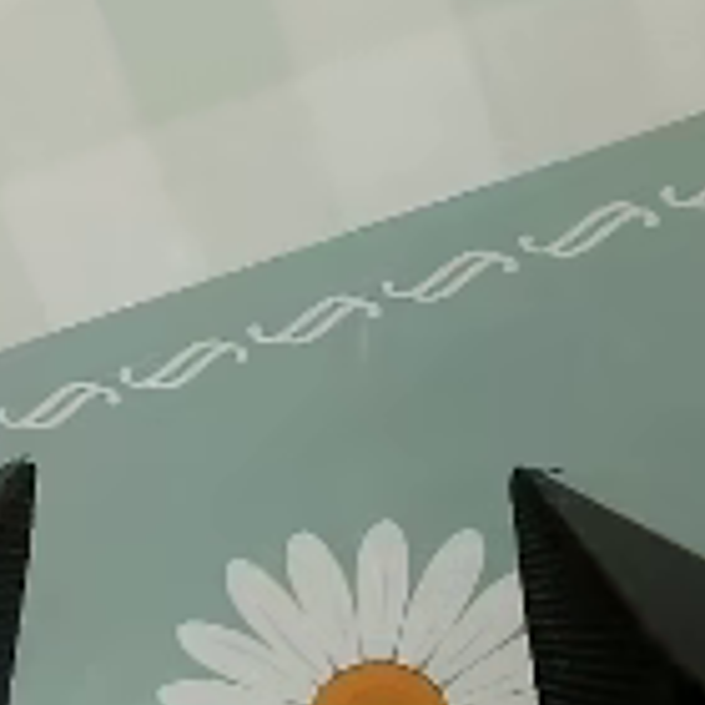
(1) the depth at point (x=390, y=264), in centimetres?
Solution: Approx. 30.4 centimeters.
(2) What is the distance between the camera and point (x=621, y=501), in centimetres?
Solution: Approx. 32.4 centimeters.
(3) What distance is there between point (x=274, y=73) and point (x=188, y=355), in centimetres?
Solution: Approx. 7.4 centimeters.
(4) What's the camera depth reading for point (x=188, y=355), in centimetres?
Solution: Approx. 30.8 centimeters.
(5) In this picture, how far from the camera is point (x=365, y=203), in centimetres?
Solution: Approx. 29.9 centimeters.
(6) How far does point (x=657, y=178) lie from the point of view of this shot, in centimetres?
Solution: Approx. 29.9 centimeters.
